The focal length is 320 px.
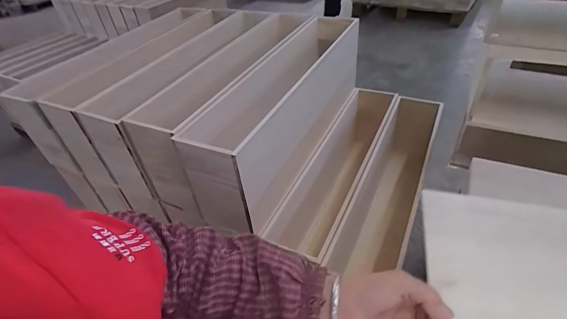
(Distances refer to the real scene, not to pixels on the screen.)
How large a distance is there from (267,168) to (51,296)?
407 millimetres

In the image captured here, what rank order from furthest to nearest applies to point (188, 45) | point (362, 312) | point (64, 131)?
point (188, 45) > point (64, 131) > point (362, 312)

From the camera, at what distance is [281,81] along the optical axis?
0.70 metres

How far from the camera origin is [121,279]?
0.710ft

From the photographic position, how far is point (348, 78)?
2.698ft

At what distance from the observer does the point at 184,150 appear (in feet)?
1.63

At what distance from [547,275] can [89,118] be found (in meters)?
0.71

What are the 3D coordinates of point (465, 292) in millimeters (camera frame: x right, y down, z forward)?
(184, 135, 326)

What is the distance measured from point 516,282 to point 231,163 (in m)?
0.36

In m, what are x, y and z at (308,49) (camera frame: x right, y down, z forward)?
(0.059, -0.259, 0.758)

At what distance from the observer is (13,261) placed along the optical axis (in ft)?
0.50

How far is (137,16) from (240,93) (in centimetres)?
156.1

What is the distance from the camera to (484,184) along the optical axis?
18.30 inches

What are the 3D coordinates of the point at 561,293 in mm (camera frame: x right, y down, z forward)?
(275, 133, 318)

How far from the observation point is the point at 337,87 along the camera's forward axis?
76.8 cm

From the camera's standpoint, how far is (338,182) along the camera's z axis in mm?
930

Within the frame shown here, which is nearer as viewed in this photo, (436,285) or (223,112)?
(436,285)

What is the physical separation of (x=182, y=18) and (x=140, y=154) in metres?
0.63

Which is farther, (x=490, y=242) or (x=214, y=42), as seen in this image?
(x=214, y=42)

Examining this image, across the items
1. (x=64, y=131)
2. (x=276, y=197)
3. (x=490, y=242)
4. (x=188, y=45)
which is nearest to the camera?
(x=490, y=242)

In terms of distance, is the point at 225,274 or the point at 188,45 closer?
the point at 225,274

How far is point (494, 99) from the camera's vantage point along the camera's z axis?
20.53 inches

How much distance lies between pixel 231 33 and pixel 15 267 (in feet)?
2.95
